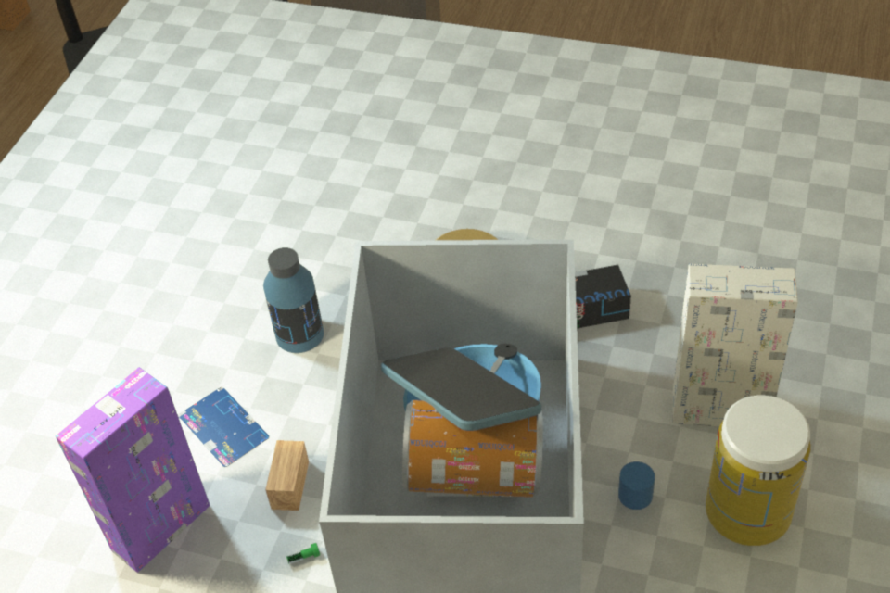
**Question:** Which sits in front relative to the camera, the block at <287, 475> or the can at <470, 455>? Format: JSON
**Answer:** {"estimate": "can"}

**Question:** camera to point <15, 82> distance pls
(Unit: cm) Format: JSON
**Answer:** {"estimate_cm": 307.0}

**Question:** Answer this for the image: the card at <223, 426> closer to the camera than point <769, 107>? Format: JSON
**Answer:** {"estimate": true}

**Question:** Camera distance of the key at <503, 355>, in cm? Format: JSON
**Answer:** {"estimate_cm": 112.3}

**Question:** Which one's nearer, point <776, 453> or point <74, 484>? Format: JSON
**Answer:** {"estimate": "point <776, 453>"}

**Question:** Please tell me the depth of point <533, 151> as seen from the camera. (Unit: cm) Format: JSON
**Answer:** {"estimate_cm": 147.4}

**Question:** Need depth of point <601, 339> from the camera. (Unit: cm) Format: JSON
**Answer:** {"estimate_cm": 127.3}

